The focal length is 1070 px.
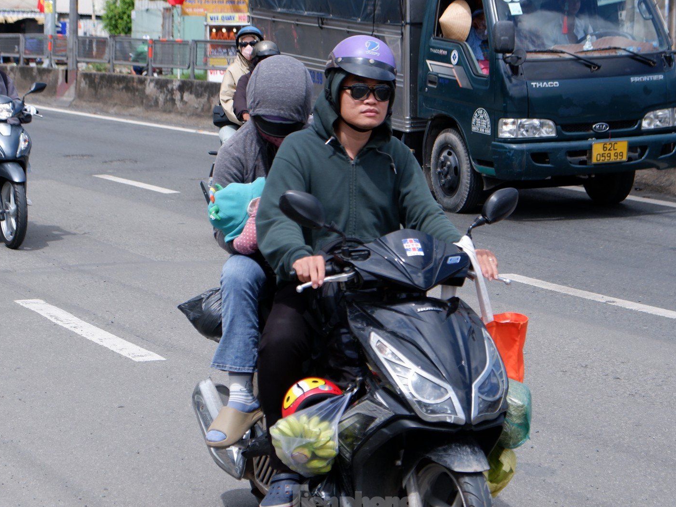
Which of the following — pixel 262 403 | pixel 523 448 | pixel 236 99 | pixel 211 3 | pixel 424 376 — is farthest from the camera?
pixel 211 3

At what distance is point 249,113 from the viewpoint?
396 centimetres

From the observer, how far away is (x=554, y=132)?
10.2 metres

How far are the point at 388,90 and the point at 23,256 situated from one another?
241 inches

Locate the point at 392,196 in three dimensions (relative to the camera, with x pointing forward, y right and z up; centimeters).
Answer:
(360, 18, 19)

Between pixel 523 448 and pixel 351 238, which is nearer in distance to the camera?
pixel 351 238

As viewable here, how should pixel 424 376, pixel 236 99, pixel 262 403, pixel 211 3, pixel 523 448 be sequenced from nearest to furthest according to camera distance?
pixel 424 376 → pixel 262 403 → pixel 523 448 → pixel 236 99 → pixel 211 3

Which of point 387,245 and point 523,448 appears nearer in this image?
point 387,245

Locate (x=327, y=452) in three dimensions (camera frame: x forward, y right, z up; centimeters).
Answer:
(305, -3, -57)

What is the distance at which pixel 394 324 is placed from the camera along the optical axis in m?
2.98

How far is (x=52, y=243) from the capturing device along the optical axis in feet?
30.8

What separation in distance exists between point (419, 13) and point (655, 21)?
2456 millimetres

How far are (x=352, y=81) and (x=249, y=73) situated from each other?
233 inches

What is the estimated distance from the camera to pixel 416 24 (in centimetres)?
1155

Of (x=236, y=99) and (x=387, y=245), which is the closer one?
(x=387, y=245)

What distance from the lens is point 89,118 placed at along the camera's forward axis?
22.0 meters

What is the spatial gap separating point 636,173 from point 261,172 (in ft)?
31.6

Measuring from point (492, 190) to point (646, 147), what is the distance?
1853 millimetres

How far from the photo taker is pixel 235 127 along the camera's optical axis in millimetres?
9797

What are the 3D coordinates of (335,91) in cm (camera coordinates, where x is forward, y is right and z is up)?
(341, -1, 51)

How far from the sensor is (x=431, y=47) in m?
11.2

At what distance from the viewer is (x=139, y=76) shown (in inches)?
896

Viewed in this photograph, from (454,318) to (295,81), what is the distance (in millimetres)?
1293
